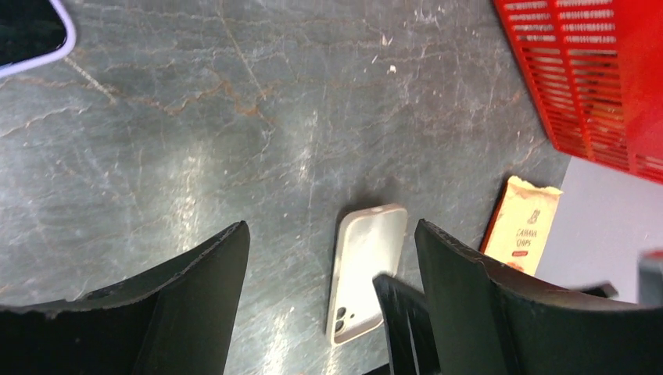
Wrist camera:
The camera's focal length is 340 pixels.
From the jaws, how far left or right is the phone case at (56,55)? 12.8 cm left
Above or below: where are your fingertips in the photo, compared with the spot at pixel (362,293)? above
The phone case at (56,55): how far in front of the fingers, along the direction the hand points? 6.7 cm
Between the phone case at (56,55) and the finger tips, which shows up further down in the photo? the finger tips
